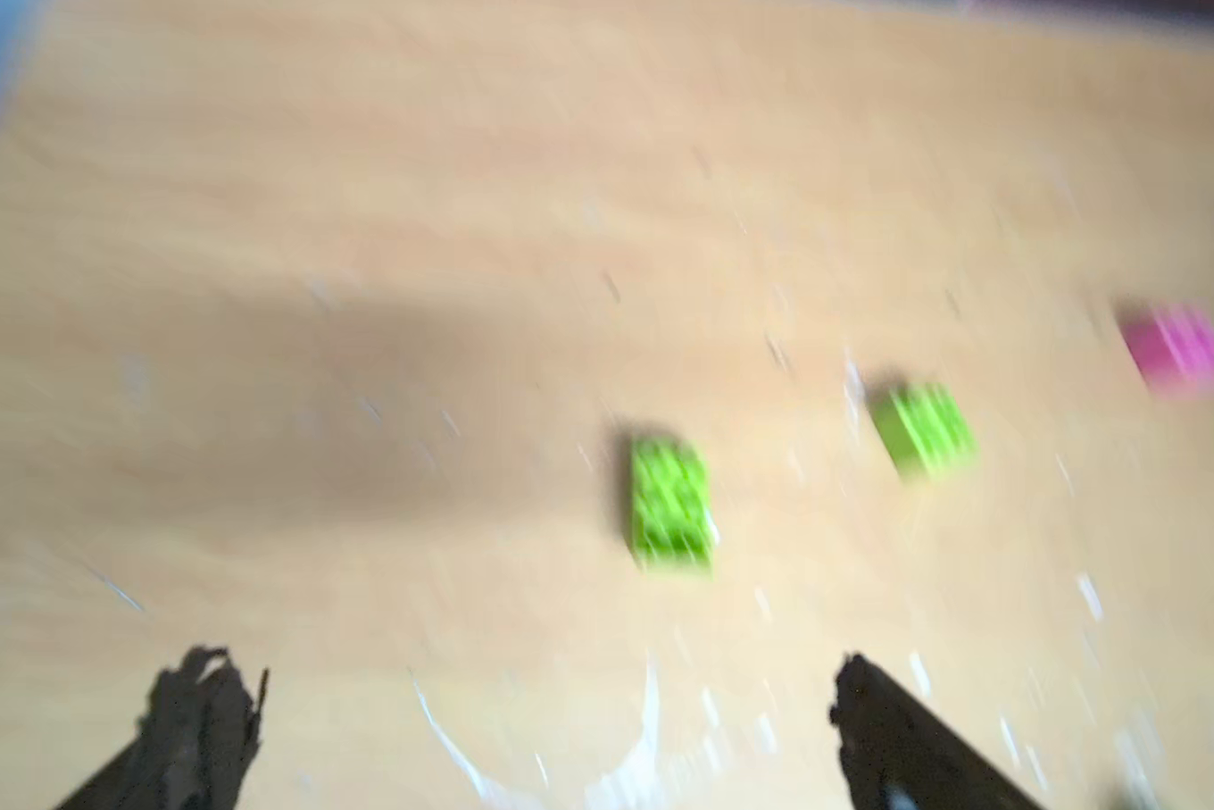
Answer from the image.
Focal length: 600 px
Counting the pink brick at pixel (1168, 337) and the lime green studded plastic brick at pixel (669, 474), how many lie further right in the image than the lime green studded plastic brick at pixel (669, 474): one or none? one
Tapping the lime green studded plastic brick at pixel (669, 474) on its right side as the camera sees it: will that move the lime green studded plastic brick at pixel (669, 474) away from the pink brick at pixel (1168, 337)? yes
